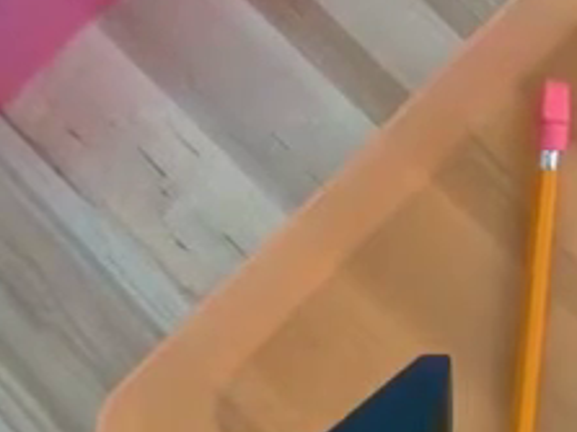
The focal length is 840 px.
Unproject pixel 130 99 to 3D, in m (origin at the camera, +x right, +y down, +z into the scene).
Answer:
(-0.053, -0.041, 0.319)

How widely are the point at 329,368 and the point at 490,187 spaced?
8.4cm

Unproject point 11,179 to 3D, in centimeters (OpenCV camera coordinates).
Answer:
(-9.3, -1.2, 32.3)

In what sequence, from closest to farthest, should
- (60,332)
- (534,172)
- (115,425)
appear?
(115,425)
(534,172)
(60,332)

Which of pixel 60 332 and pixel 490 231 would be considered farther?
pixel 60 332

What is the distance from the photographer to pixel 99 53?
32.3 cm

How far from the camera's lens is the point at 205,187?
309 mm

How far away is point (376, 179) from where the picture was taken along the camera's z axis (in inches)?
11.57

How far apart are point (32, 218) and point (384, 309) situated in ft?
0.417

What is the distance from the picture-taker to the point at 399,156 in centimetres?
29.3

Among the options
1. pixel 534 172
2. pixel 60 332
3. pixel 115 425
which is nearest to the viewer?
pixel 115 425

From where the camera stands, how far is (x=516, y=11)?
0.783 ft

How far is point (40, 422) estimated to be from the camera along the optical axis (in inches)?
12.24

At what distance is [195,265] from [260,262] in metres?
0.066

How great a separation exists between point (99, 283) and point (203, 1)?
10.6 cm

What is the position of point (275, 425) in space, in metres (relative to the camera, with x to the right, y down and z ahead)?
(-0.003, 0.072, 0.294)

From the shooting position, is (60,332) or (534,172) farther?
(60,332)

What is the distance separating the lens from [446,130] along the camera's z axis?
0.959ft

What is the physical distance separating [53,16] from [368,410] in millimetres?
245

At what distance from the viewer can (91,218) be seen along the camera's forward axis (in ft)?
1.037

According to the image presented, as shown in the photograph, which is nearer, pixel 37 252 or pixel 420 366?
pixel 420 366

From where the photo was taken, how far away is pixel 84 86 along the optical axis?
322mm

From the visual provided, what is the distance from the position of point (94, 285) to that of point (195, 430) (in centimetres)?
6.2
